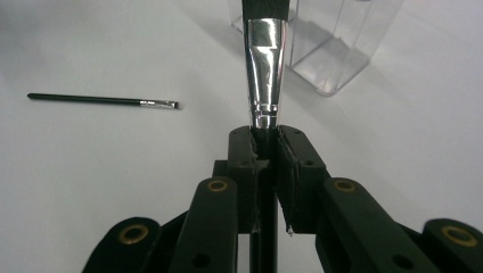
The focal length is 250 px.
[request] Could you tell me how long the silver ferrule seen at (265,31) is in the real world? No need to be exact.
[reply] 4 cm
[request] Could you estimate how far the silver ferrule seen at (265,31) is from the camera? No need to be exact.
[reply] 9 cm
